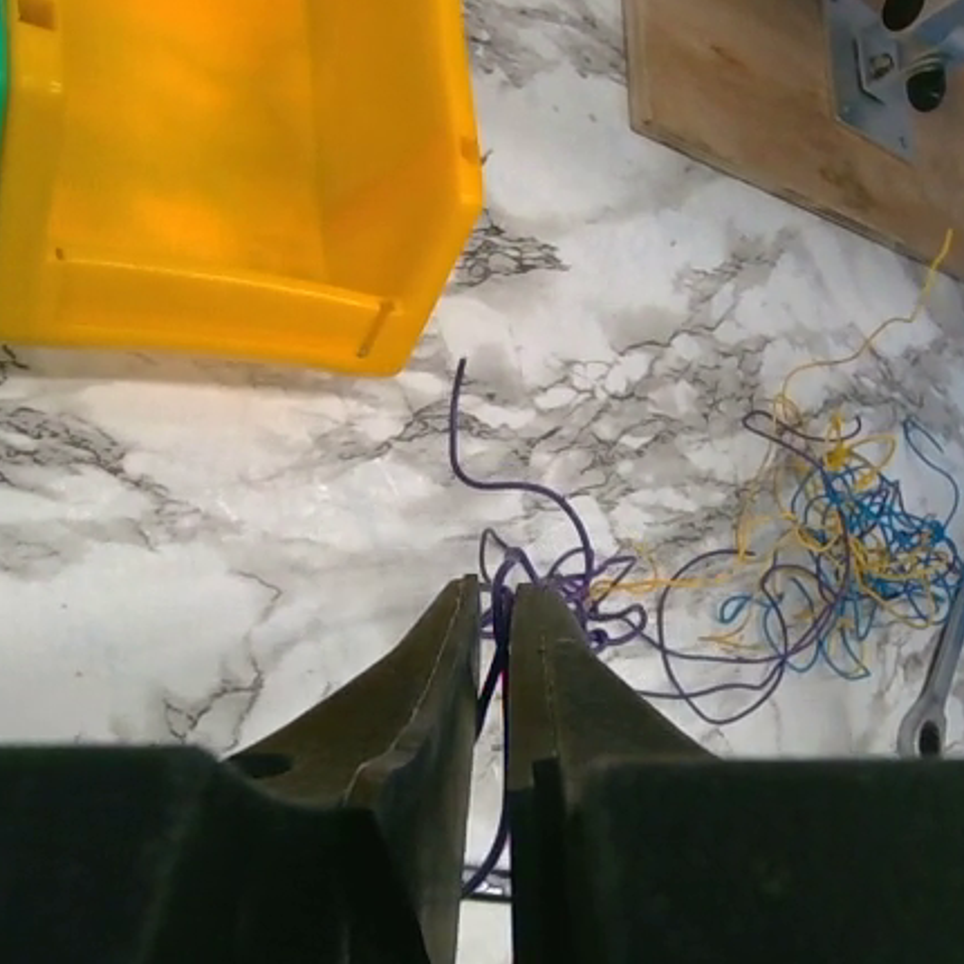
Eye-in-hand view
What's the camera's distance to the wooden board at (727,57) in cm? That's 46.9 cm.
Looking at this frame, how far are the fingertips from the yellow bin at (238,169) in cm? roughly 21.0 cm
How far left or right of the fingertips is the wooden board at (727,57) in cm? Should be 10.7 cm to the right.
